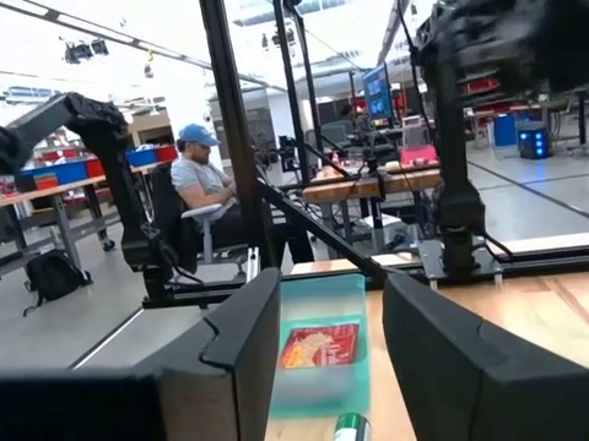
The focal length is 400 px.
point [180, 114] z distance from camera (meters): 5.19
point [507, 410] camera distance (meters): 0.05
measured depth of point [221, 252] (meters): 2.67
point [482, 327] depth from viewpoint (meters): 0.07
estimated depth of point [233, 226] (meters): 2.55
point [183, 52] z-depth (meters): 4.97
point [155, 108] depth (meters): 5.18
